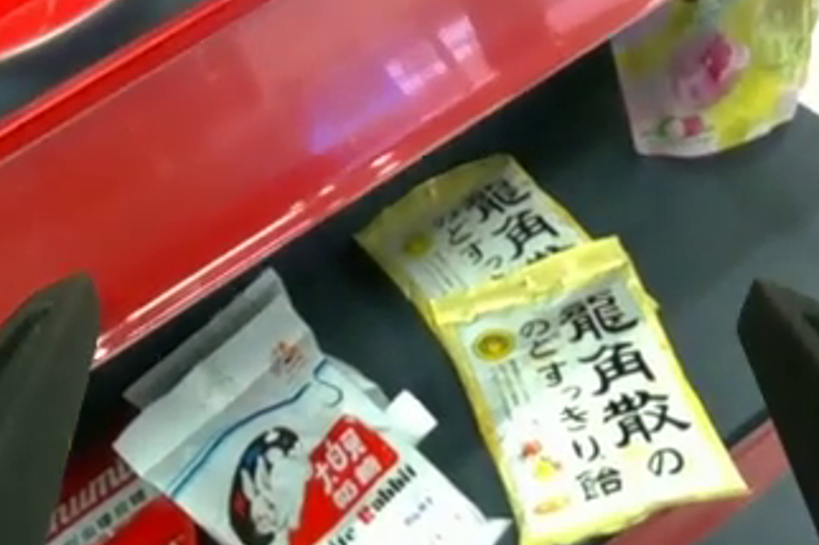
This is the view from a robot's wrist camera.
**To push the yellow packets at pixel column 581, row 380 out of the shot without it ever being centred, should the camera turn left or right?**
left

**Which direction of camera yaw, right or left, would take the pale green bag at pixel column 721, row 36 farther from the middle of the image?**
left

